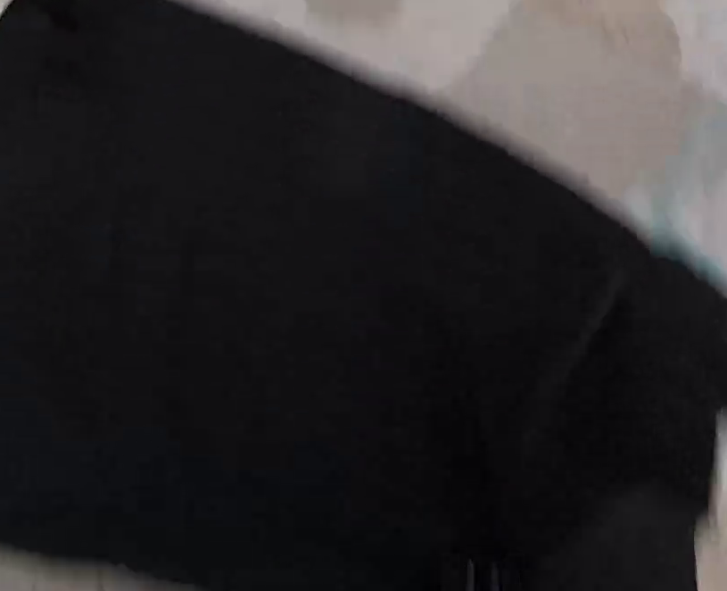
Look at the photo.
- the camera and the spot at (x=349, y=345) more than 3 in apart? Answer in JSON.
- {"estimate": true}
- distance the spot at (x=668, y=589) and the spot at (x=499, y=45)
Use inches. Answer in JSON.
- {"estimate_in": 7.9}
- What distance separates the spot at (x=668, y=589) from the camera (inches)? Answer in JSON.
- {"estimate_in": 4.8}
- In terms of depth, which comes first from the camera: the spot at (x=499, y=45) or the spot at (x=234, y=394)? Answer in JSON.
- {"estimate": "spot at (x=234, y=394)"}
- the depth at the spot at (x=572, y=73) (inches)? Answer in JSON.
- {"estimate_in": 7.6}
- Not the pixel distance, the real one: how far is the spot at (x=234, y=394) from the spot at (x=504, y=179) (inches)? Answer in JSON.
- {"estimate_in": 4.2}
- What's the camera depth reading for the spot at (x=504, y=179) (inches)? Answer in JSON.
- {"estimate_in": 6.8}
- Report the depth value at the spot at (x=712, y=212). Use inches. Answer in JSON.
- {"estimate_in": 6.7}
